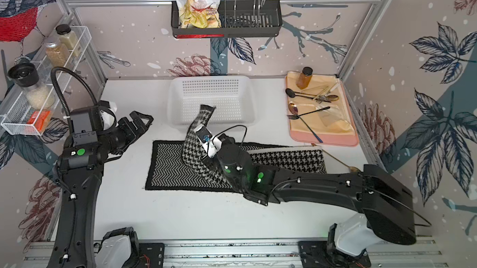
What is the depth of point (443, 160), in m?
0.737
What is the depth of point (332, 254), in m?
0.658
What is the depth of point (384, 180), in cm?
45.9
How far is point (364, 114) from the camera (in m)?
1.108
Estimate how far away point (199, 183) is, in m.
0.892
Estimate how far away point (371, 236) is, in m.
0.491
